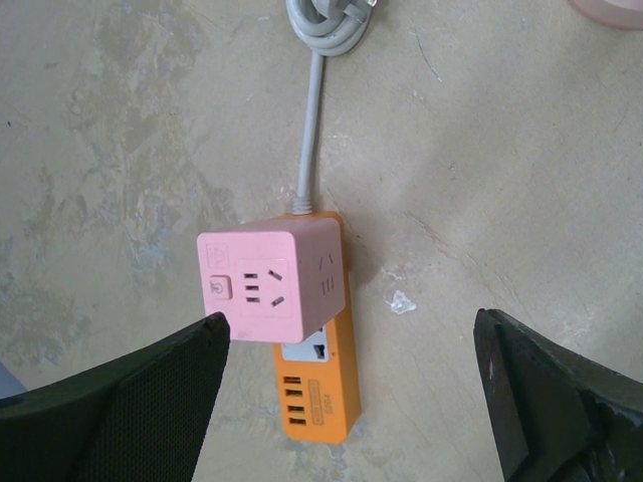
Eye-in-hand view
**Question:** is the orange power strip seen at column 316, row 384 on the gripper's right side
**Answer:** no

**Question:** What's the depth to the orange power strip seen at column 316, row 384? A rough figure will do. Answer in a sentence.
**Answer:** From the viewpoint of this photo, the orange power strip seen at column 316, row 384 is 11 inches away.

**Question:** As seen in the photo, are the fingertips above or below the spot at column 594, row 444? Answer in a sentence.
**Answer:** The fingertips appear above the spot at column 594, row 444 in the photo.

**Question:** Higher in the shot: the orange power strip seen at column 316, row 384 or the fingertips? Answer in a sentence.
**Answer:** The fingertips are higher in the shot.

